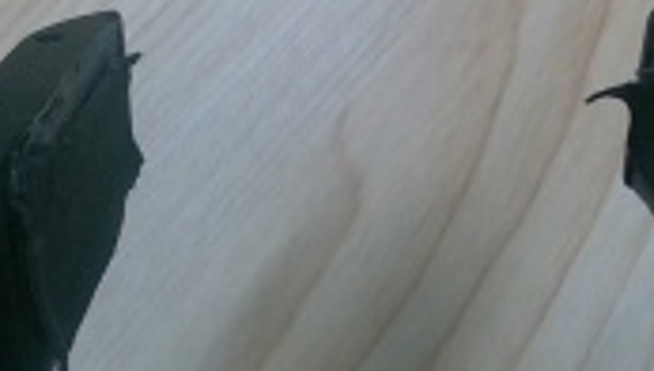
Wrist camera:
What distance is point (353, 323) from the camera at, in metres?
0.137m

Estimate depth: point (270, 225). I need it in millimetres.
142mm

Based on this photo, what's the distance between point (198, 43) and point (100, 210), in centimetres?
6.7cm

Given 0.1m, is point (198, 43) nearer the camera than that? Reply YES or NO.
NO

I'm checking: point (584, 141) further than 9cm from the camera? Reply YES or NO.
YES

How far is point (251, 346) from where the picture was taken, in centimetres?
13.7cm

